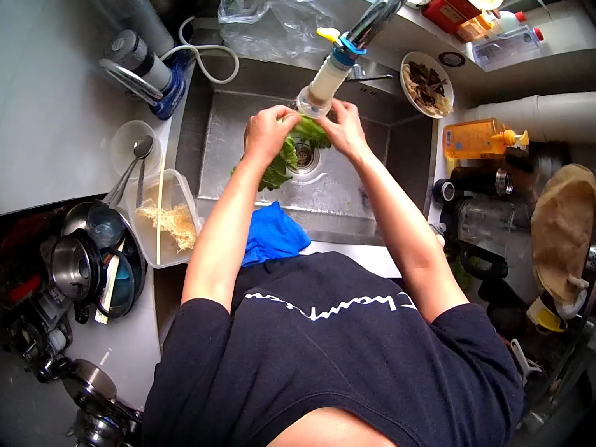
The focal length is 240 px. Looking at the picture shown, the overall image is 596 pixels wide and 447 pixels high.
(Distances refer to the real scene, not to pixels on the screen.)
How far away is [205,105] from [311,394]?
68.1 centimetres

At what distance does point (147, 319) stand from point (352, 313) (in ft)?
1.643

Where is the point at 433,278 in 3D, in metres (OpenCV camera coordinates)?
(0.183, 0.075, 0.281)

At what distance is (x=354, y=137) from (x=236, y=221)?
0.749 feet

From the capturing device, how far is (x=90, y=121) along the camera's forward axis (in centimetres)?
28.8

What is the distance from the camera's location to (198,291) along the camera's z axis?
27.8cm

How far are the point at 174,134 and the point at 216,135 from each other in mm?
214

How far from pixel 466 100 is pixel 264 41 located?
1.923 feet

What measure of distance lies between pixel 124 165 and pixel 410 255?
1.722 ft

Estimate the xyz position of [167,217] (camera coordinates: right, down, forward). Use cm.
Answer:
(-23.7, -0.9, 38.9)

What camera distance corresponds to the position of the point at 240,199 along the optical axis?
0.333 metres

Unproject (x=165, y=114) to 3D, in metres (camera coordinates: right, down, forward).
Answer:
(-0.260, -0.215, 0.385)

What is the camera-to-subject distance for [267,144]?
348 millimetres

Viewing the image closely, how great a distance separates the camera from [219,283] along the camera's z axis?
303mm

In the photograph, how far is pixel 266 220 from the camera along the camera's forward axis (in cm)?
47.5

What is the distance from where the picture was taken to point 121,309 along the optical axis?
1.217 ft

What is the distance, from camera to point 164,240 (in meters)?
0.455

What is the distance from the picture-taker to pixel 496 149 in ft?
1.282
